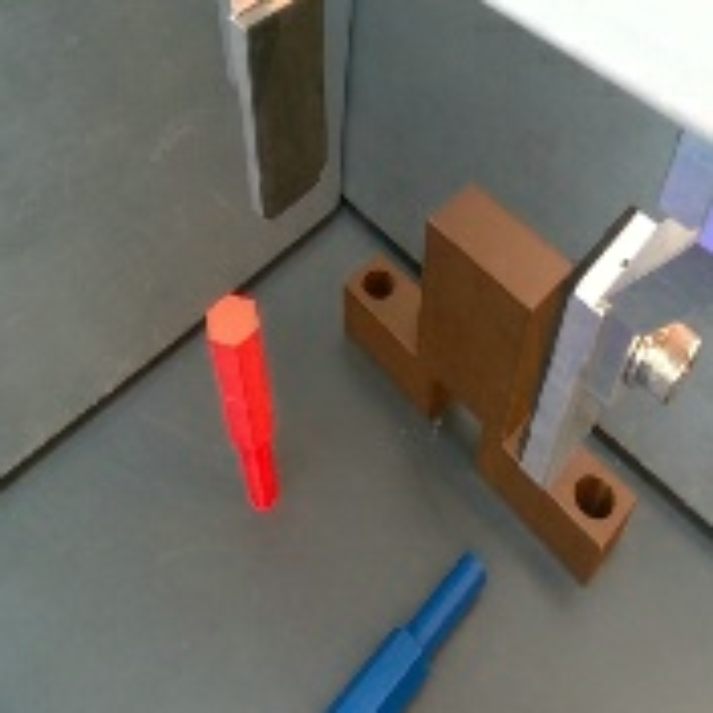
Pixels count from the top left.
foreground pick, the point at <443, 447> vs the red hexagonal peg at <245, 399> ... the red hexagonal peg at <245, 399>
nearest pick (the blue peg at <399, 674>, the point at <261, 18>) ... the point at <261, 18>
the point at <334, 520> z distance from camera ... 327 millimeters
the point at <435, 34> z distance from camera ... 418 millimeters
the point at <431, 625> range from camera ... 280 millimeters
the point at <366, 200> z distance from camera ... 439 millimeters
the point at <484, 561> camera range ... 315 millimeters
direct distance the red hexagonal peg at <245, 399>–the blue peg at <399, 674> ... 111 millimeters
